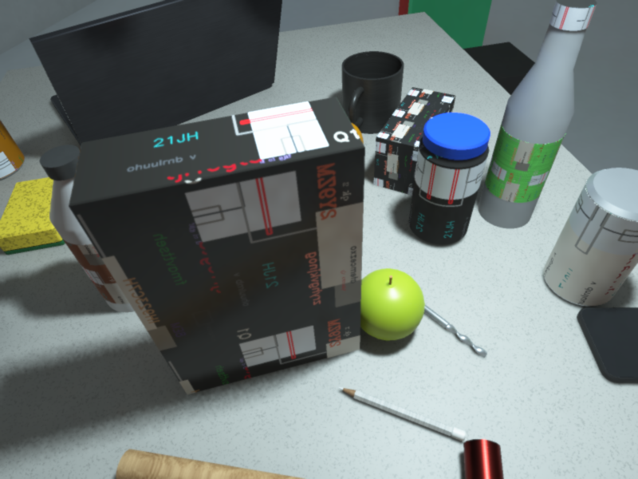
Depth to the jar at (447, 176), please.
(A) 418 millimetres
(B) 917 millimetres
(A) 418 millimetres

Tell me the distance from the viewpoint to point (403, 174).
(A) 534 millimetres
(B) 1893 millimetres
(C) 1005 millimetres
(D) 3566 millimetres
(A) 534 millimetres

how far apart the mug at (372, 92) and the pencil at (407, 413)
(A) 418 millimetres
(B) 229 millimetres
(A) 418 millimetres

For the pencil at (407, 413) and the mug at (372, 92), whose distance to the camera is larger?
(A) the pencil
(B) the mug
(B) the mug

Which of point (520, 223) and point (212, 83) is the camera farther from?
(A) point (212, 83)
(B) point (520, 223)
(A) point (212, 83)

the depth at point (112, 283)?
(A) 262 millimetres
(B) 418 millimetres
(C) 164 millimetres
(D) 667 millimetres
(B) 418 millimetres

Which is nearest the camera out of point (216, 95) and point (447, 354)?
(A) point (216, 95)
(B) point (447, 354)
(B) point (447, 354)

